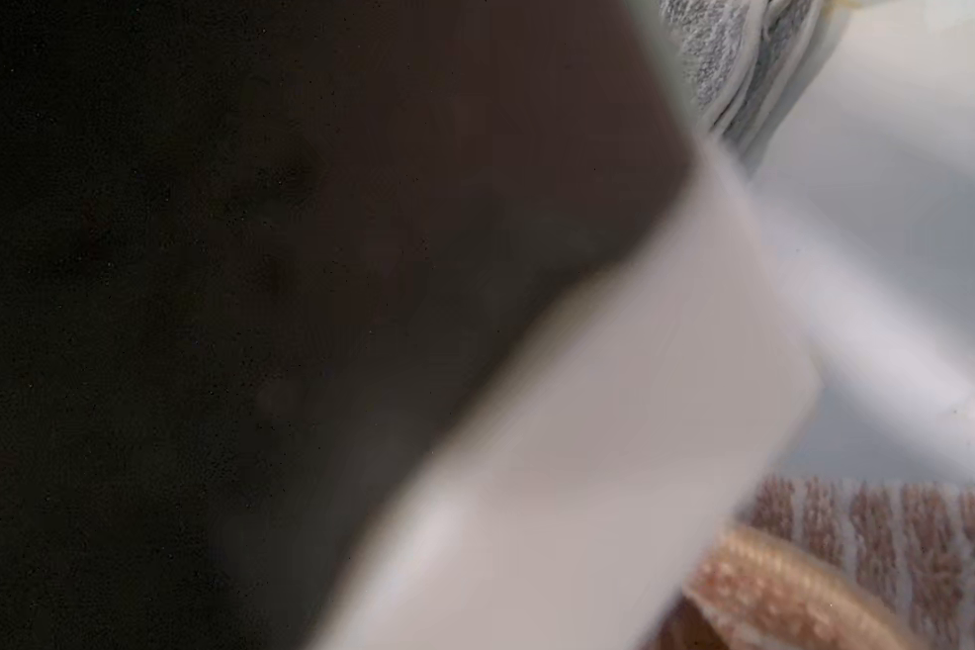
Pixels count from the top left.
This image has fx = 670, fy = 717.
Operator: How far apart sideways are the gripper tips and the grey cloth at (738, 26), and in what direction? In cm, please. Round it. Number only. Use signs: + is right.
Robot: +9
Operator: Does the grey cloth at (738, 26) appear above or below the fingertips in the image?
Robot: above
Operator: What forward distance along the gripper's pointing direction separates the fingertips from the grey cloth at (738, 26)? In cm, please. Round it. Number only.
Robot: 24
